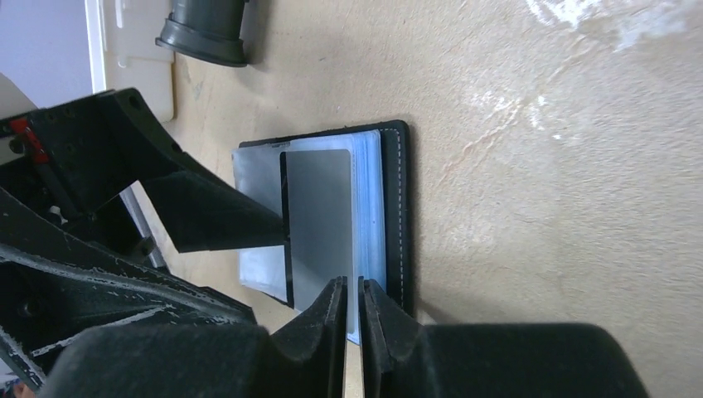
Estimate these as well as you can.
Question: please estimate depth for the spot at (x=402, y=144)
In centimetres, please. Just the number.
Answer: 14.2

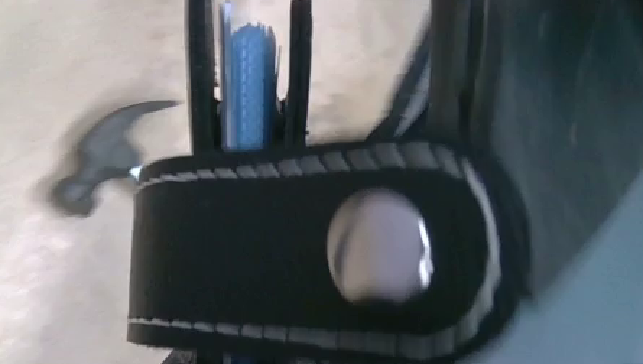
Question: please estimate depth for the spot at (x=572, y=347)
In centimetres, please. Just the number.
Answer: 60.1

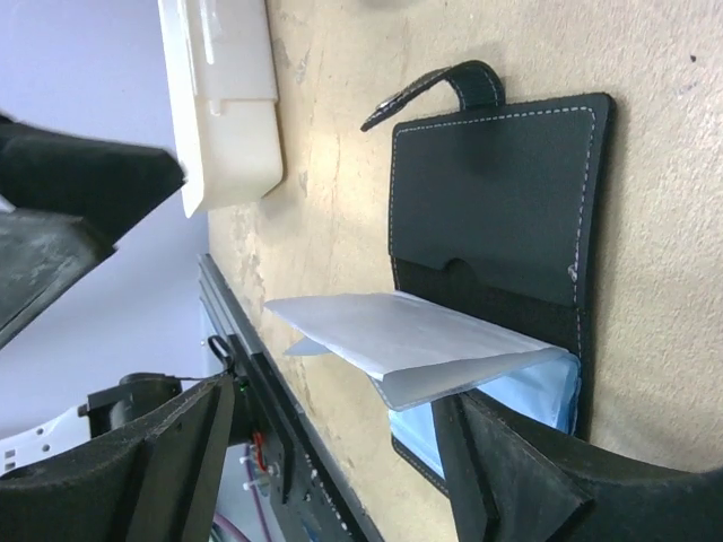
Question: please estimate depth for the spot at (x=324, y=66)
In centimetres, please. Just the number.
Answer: 28.2

